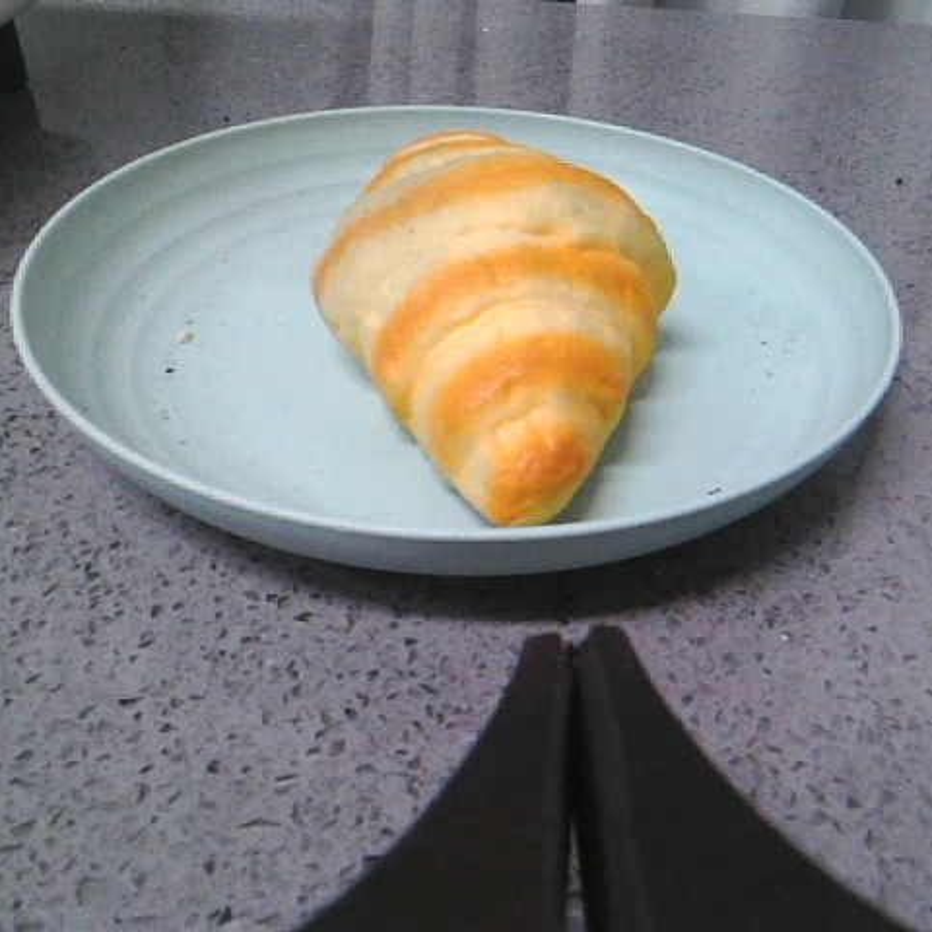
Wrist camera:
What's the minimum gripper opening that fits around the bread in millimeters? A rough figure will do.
80
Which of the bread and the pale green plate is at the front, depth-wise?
bread
